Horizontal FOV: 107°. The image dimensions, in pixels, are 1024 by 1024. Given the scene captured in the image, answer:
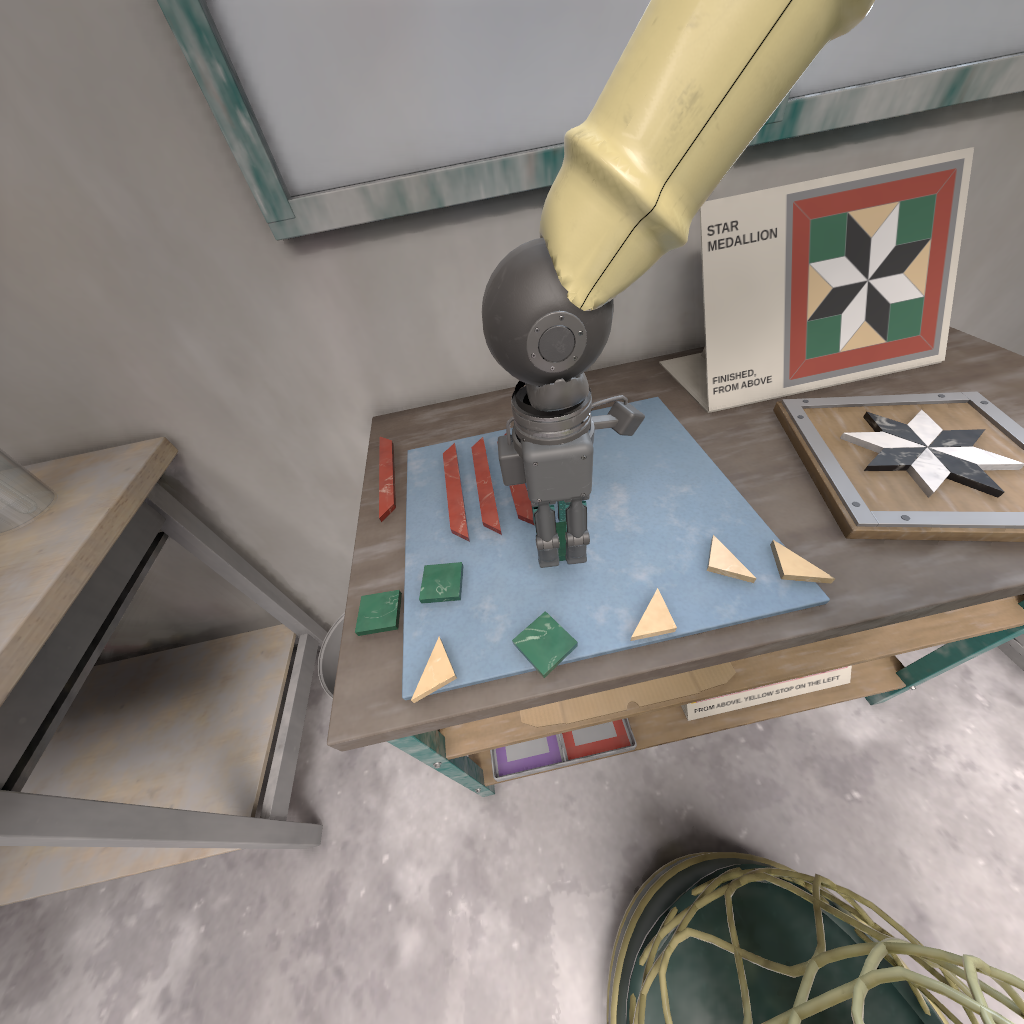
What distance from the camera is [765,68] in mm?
154

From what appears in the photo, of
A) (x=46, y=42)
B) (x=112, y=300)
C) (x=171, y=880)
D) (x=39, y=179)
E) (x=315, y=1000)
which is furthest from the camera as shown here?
(x=171, y=880)

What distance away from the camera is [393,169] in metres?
0.519

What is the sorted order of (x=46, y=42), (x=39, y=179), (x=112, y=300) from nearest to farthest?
(x=46, y=42) → (x=39, y=179) → (x=112, y=300)

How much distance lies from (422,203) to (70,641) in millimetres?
824

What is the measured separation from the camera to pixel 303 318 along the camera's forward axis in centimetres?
63.6

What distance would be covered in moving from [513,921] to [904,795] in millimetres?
983

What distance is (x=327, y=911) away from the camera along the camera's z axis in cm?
91.3

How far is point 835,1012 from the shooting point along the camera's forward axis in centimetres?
60.1

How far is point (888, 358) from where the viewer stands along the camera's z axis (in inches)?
25.21

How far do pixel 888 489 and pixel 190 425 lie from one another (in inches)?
44.64

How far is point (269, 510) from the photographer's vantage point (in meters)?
0.917

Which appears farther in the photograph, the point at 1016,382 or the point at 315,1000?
the point at 315,1000

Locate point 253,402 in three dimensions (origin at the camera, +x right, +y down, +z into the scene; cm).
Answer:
(-49.5, -21.0, 72.3)

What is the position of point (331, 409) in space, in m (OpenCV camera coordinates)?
(-0.363, -0.206, 0.760)

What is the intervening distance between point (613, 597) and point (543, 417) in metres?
0.241

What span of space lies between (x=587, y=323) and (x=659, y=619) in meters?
0.305

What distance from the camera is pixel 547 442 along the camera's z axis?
0.961ft

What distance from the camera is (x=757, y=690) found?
92.8 cm

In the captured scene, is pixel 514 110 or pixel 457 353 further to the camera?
pixel 457 353

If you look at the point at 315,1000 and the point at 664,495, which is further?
the point at 315,1000

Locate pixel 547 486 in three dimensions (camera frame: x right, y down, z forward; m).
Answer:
(0.030, -0.021, 0.315)

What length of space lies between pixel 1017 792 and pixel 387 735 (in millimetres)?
1487
